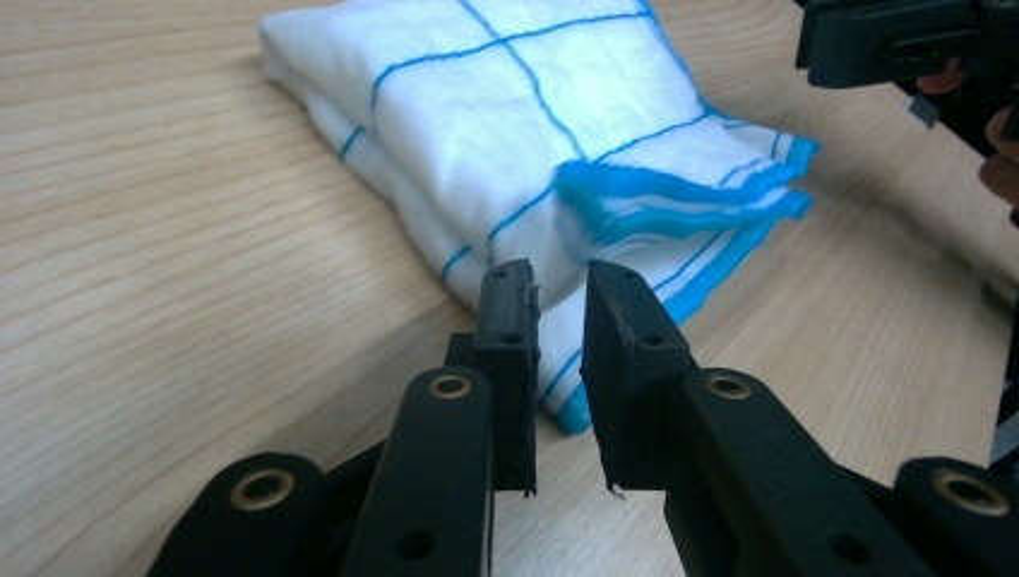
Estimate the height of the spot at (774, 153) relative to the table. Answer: around 31 mm
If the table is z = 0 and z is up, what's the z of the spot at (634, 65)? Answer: around 28 mm
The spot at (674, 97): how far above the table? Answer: around 24 mm
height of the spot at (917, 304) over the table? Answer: around 0 mm
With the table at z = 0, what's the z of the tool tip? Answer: around 20 mm
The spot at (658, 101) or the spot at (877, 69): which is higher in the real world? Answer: the spot at (877, 69)
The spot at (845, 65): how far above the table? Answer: around 57 mm
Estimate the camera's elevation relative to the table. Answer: around 107 mm
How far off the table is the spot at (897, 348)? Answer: around 0 mm
